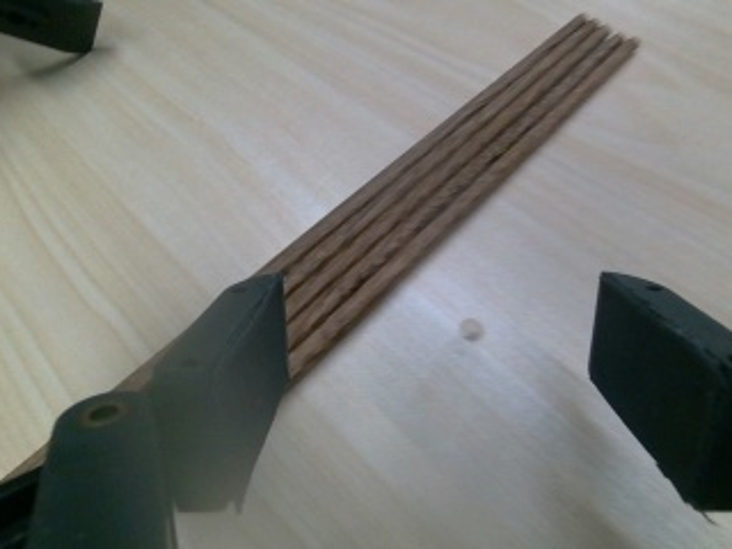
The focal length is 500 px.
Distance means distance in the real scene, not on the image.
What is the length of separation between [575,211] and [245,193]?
0.104 meters

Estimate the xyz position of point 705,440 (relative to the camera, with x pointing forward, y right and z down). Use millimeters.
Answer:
(66, 47, 23)

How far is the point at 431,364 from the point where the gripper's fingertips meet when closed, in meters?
0.024

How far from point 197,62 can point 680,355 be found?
0.200m

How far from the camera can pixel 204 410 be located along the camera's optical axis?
65 millimetres

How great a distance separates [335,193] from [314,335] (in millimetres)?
49

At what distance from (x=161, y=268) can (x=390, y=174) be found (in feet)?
0.252

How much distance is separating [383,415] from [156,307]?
0.251ft

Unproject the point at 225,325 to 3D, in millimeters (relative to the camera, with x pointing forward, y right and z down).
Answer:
(76, -21, 8)

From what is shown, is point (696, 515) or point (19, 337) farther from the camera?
point (19, 337)

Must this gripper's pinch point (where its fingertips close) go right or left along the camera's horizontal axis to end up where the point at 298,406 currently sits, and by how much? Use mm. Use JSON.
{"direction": "left", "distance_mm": 33}

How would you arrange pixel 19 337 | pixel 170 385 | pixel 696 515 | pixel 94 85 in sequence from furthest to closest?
1. pixel 94 85
2. pixel 19 337
3. pixel 696 515
4. pixel 170 385

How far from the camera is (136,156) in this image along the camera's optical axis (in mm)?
184

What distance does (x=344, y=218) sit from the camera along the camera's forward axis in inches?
5.87

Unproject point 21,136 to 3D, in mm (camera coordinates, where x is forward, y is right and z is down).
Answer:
(200, -133, -54)

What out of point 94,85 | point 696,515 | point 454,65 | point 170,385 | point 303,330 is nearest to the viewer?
point 170,385

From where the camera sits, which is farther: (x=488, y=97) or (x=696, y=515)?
(x=488, y=97)

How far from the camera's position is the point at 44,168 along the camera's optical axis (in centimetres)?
19.0

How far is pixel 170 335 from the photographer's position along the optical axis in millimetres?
147

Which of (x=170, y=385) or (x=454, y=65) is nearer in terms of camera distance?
(x=170, y=385)

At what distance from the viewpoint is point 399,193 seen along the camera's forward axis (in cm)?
15.0

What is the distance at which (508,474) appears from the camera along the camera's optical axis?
113mm

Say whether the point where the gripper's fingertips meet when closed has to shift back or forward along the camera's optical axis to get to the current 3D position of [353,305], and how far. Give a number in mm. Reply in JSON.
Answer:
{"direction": "forward", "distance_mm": 24}

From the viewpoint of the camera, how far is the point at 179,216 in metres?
0.167

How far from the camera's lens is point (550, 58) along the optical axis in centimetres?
16.5

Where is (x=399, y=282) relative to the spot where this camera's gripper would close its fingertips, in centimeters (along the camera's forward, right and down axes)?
(2.9, -0.6, -0.4)
